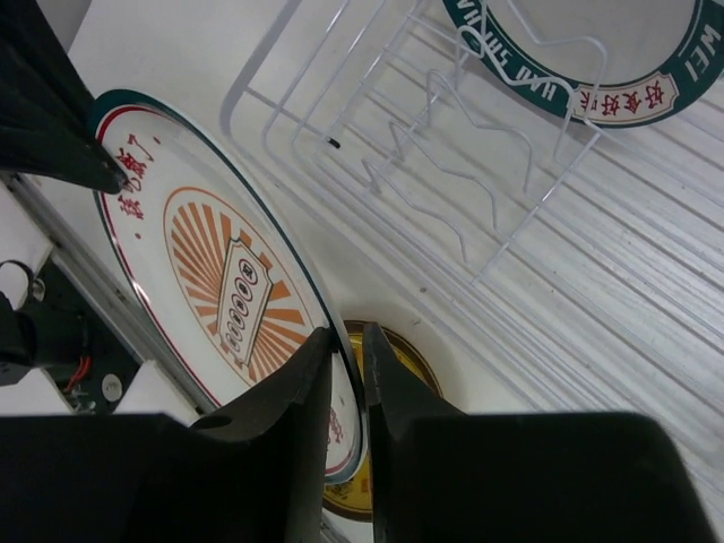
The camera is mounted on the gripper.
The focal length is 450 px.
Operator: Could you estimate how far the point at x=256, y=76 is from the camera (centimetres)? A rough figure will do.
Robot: 42 cm.
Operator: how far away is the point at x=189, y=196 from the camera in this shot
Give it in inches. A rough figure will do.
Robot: 7 in.
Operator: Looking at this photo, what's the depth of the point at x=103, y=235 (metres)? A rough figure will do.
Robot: 0.50 m.
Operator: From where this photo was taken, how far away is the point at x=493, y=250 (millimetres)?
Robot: 333 mm.
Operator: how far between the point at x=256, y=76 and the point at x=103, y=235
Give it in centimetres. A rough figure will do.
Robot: 26 cm.
